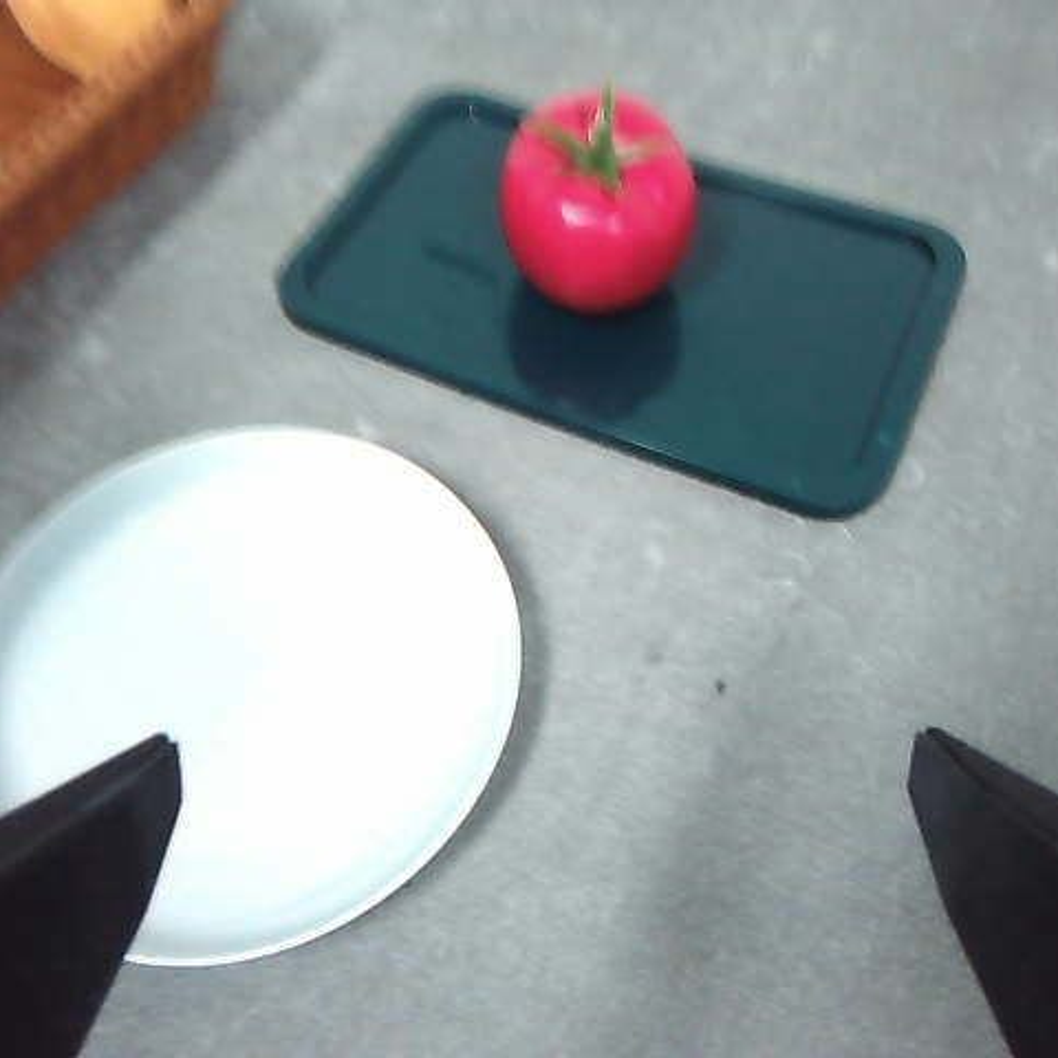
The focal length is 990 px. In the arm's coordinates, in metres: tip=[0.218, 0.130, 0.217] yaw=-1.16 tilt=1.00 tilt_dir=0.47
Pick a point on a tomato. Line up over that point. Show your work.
Tomato: at (598, 199)
Where the gripper would land: (600, 1037)
Error right in the picture ≈ 0.009 m
Error up in the picture ≈ 0.266 m
Picture right, in the arm's axes = (cos(yaw), sin(yaw)) = (cos(-1.16), sin(-1.16)) = (0.399, -0.917)
Picture up, in the arm's axes = (-sin(yaw), cos(yaw)) = (0.917, 0.399)
Move = error right · picture right + error up · picture up = 0.009 · (0.399, -0.917) + 0.266 · (0.917, 0.399) = (0.248, 0.098) m
Goal = tip + move = (0.218, 0.130) + (0.248, 0.098) = (0.466, 0.228) m
Distance to move = √(0.248² + 0.098²) = 0.267 m
Already lined up (within 0.02 m)? 0.267 ≥ 0.02, so no
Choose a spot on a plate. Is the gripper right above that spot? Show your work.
Plate: at (243, 686)
Where the gripper would land: (600, 1037)
Error right in the picture ≈ -0.117 m
Error up in the picture ≈ 0.104 m
Picture right, in the arm's axes = (cos(yaw), sin(yaw)) = (cos(-1.16), sin(-1.16)) = (0.399, -0.917)
Picture up, in the arm's axes = (-sin(yaw), cos(yaw)) = (0.917, 0.399)
Move = error right · picture right + error up · picture up = -0.117 · (0.399, -0.917) + 0.104 · (0.917, 0.399) = (0.049, 0.149) m
Goal = tip + move = (0.218, 0.130) + (0.049, 0.149) = (0.267, 0.279) m
Distance to move = √(0.049² + 0.149²) = 0.157 m
Lined up (within 0.02 m)? 0.157 ≥ 0.02, so no
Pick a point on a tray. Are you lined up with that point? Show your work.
Tray: at (814, 331)
Where the gripper would land: (600, 1037)
Error right in the picture ≈ 0.096 m
Error up in the picture ≈ 0.260 m
Picture right, in the arm's axes = (cos(yaw), sin(yaw)) = (cos(-1.16), sin(-1.16)) = (0.399, -0.917)
Picture up, in the arm's axes = (-sin(yaw), cos(yaw)) = (0.917, 0.399)
Move = error right · picture right + error up · picture up = 0.096 · (0.399, -0.917) + 0.260 · (0.917, 0.399) = (0.277, 0.016) m
Goal = tip + move = (0.218, 0.130) + (0.277, 0.016) = (0.495, 0.146) m
Distance to move = √(0.277² + 0.016²) = 0.277 m
Lined up (within 0.02 m)? 0.277 ≥ 0.02, so no
